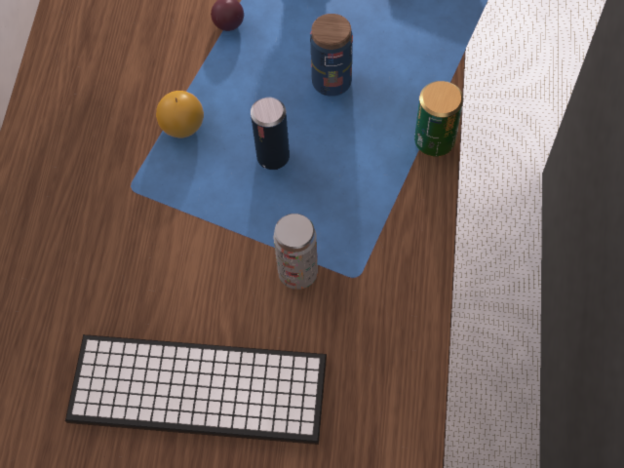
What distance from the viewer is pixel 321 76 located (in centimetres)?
158.0

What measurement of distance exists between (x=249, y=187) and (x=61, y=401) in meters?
0.433

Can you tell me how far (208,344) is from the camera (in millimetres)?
1423

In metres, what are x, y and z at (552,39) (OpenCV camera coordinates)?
(0.641, -0.519, 2.611)

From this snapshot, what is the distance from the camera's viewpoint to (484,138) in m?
2.476

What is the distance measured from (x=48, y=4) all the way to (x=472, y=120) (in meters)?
1.173

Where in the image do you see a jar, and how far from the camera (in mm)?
(331,55), 1521 mm

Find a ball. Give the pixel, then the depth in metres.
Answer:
(227, 15), 1.647 metres

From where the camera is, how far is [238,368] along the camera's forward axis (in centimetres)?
140.1

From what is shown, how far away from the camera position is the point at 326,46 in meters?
1.508

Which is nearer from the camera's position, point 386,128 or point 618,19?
point 386,128

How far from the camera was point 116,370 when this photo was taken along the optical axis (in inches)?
55.26

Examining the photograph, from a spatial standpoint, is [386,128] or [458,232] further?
[458,232]

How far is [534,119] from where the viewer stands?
249.9 cm

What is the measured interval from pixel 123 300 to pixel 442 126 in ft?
1.800

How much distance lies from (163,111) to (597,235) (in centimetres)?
79.2

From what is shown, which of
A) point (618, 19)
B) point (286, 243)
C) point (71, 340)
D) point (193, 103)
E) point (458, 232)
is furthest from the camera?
point (458, 232)

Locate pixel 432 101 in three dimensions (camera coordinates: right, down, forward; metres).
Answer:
(0.181, -0.198, 1.472)

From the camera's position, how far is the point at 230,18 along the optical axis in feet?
5.413
